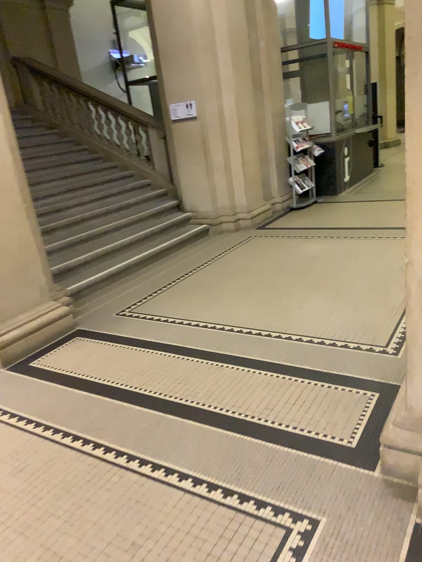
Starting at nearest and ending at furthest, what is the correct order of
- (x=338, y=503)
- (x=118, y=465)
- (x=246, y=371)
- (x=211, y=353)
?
1. (x=338, y=503)
2. (x=118, y=465)
3. (x=246, y=371)
4. (x=211, y=353)

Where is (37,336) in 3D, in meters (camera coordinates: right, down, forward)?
(-1.39, 0.49, 3.76)

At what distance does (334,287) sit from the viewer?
13.4 ft

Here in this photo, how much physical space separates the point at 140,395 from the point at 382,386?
1431mm

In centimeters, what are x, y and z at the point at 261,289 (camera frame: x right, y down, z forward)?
(47, 14, 428)

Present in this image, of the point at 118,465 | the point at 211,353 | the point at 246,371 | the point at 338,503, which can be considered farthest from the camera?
the point at 211,353

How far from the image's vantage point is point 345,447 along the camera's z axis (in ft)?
7.19

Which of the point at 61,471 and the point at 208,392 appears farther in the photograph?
the point at 208,392

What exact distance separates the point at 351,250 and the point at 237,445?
3.14 m

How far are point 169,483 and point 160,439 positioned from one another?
0.33m

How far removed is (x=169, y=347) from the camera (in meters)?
3.51

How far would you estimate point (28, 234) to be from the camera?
3.72m

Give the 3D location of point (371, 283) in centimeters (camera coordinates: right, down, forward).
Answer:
(141, 7, 406)

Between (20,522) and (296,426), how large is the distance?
136cm

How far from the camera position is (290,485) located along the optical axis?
201cm

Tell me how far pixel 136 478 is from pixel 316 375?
4.01 feet

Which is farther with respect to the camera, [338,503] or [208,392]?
[208,392]

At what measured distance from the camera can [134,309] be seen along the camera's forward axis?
4.30 meters

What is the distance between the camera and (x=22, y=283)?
12.1 feet

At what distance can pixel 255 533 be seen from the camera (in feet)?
5.95

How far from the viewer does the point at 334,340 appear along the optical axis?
320 centimetres

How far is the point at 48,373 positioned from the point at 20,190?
1436mm

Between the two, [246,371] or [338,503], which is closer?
[338,503]
